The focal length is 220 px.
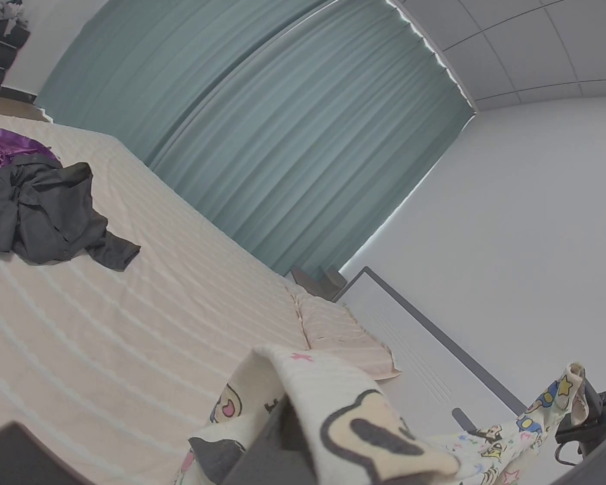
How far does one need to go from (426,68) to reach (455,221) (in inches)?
61.72

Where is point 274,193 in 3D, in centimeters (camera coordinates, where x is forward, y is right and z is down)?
(170.2, -22.2, -37.2)

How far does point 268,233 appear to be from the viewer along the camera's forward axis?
5.849 feet

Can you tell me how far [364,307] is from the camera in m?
1.37

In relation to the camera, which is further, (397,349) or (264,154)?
(264,154)

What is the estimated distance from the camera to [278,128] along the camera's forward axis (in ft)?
5.16

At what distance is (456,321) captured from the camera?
0.82 meters

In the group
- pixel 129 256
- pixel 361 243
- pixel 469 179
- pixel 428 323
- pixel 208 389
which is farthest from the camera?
pixel 361 243

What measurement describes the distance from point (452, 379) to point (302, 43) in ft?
7.49

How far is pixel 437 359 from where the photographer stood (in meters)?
0.77

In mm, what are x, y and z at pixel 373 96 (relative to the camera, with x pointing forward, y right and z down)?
(1605, 564, -1215)

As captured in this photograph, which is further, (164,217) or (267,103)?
(267,103)

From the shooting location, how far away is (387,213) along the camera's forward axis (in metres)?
1.91

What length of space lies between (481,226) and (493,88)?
1576 mm

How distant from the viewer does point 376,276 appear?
1487mm

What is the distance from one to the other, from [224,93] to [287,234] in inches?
46.61

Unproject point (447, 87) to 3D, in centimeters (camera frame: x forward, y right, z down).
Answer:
(166.0, 138.2, -154.4)

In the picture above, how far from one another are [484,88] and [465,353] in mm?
2324

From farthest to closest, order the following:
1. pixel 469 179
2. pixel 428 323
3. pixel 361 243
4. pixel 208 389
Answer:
pixel 361 243, pixel 469 179, pixel 428 323, pixel 208 389

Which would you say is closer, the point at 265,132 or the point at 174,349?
the point at 174,349

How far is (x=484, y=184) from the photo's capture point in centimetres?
118.6

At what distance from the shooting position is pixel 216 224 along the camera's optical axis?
1684 mm

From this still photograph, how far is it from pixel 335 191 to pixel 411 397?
4.901ft
